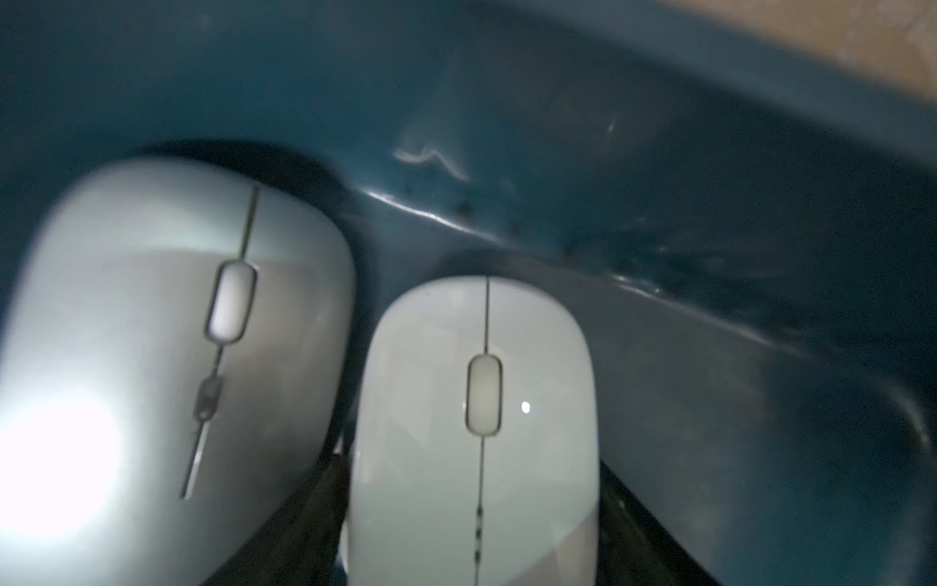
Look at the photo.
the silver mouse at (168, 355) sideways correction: left by 6.4 cm
